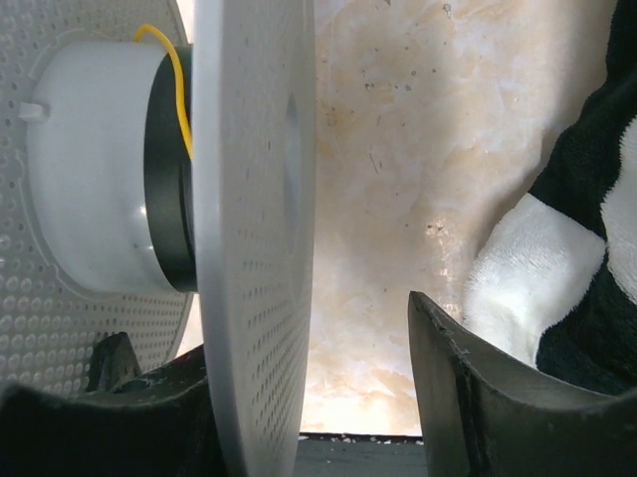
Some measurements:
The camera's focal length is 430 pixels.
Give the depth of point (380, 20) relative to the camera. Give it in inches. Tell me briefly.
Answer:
The range from the camera to point (380, 20) is 8.4 inches.
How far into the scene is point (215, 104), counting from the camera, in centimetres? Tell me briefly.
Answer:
Point (215, 104) has a depth from the camera of 5.4 centimetres.
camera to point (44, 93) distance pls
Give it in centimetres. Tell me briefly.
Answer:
Seen from the camera, point (44, 93) lies at a depth of 11.6 centimetres.
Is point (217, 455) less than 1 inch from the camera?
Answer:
No.
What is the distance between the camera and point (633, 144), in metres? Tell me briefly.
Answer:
Point (633, 144) has a depth from the camera of 0.132 metres.
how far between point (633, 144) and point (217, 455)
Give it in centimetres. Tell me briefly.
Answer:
The 3D distance between point (633, 144) and point (217, 455) comes to 15.0 centimetres.
